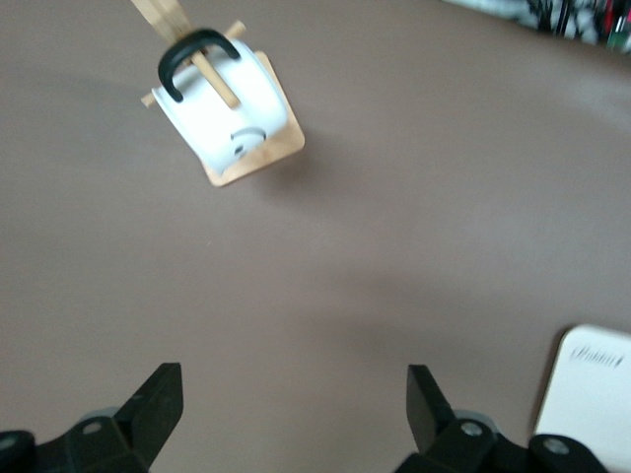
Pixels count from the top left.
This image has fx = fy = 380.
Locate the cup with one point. (219, 115)
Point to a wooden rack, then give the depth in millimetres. (255, 163), 593 millimeters
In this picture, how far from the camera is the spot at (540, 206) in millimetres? 617 millimeters
